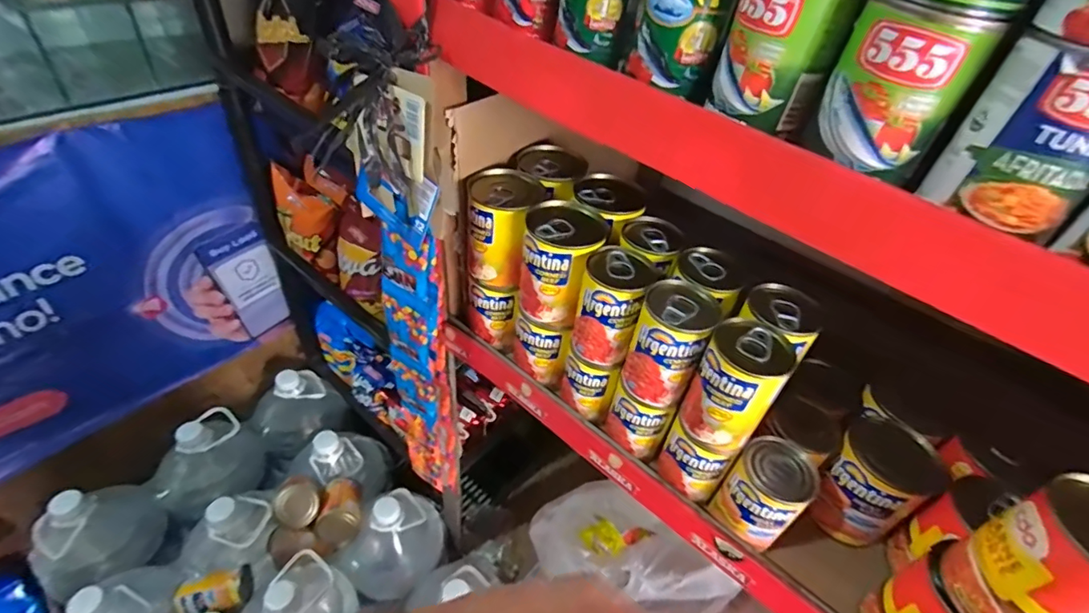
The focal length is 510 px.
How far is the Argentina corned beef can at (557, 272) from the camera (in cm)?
43.2
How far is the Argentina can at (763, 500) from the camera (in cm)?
38.4
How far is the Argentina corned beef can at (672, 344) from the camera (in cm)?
38.5
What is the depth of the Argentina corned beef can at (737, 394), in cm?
36.2
